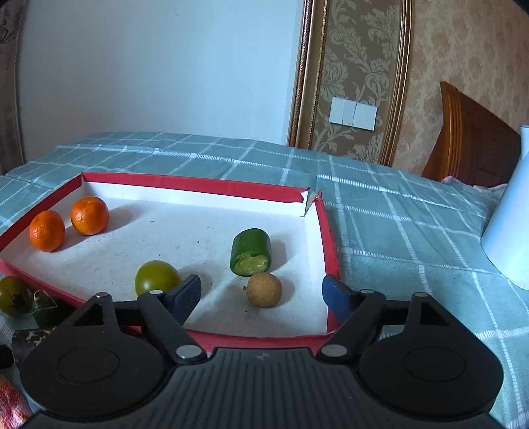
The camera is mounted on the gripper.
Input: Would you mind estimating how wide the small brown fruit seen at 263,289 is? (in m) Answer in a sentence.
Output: That'd be about 0.026 meters.
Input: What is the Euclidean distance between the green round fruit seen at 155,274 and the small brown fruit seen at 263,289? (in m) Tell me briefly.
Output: Roughly 0.075 meters.
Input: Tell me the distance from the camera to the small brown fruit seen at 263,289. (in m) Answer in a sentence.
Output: The camera is 0.166 meters from the small brown fruit seen at 263,289.
